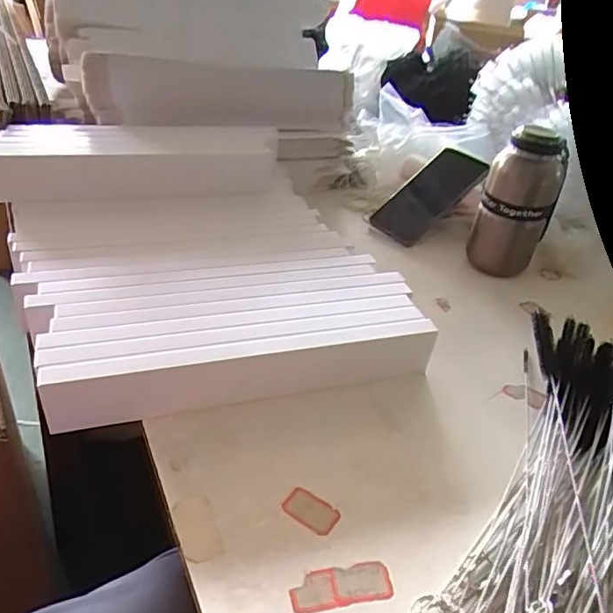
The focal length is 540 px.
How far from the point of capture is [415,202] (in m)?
0.697

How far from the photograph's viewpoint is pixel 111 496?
0.948 m

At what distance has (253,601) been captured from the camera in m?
0.309

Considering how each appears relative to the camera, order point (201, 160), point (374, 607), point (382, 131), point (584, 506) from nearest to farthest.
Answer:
point (374, 607) → point (584, 506) → point (201, 160) → point (382, 131)

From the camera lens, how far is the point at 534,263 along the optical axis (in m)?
0.656

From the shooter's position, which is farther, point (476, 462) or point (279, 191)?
point (279, 191)

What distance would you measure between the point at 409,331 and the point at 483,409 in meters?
0.092

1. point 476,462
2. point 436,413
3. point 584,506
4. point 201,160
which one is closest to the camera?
point 584,506

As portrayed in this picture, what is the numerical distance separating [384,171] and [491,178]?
0.199 meters

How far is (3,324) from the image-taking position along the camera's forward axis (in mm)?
1291

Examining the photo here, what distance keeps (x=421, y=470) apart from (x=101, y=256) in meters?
0.336

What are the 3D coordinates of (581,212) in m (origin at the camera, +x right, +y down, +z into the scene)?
(0.341, -0.117, 0.670)

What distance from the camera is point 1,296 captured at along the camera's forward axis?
52.44 inches

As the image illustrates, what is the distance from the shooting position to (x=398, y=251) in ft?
2.185

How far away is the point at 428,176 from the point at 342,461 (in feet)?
1.423

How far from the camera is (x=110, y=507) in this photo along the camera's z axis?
0.950 m

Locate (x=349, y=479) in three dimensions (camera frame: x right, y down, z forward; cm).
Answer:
(3.1, 12.5, 39.0)

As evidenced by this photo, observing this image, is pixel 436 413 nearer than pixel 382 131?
Yes

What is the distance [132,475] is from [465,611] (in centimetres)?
76.1

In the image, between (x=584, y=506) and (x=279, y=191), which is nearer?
(x=584, y=506)

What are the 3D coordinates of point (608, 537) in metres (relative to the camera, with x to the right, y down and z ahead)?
(0.192, 0.148, 0.344)

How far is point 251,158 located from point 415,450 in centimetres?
38.2

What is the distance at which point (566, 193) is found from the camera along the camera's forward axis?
63.5 cm
